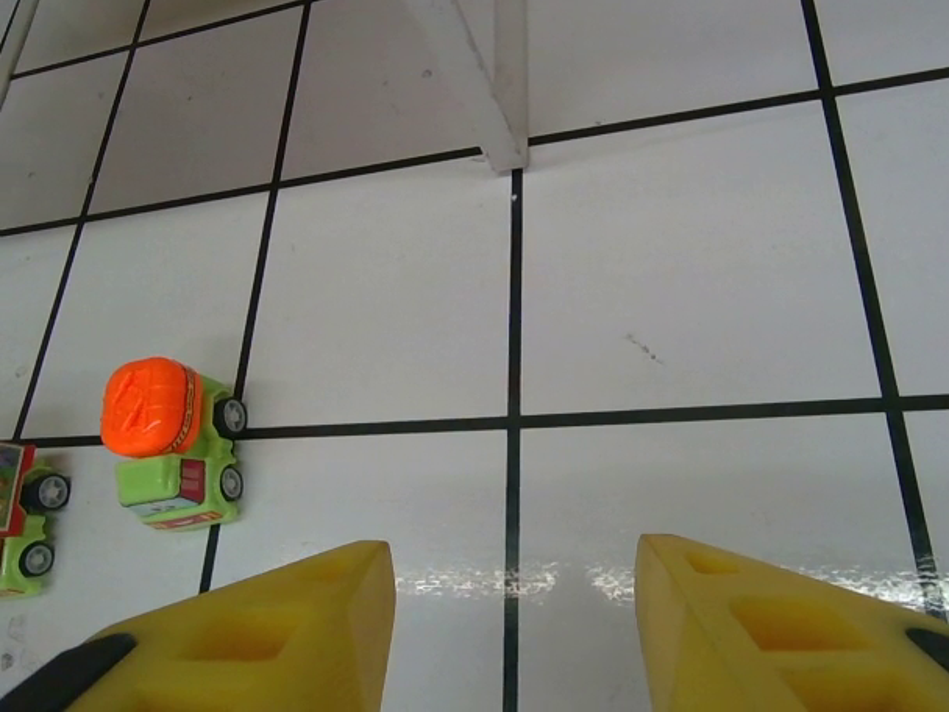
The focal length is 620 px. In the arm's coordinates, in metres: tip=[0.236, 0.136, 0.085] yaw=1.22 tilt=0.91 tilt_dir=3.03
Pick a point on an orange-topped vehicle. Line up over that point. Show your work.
Orange-topped vehicle: at (169, 439)
Going straight down, the gripper lands at: (596, 586)
Error right in the image ≈ -0.116 m
Error up in the image ≈ 0.042 m
Image right, in the arm's axes = (cos(yaw), sin(yaw)) = (cos(1.22), sin(1.22)) = (0.344, 0.939)
Image up, in the arm's axes = (-sin(yaw), cos(yaw)) = (-0.939, 0.344)
Move = error right × image right + error up × image up = -0.116 × (0.344, 0.939) + 0.042 × (-0.939, 0.344) = (-0.079, -0.094) m
Goal = tip + move = (0.236, 0.136) + (-0.079, -0.094) = (0.157, 0.042) m
Length of the move = √((-0.079)² + (-0.094)²) = 0.123 m
Lined up before moving (within 0.02 m)? 0.123 ≥ 0.02, so no
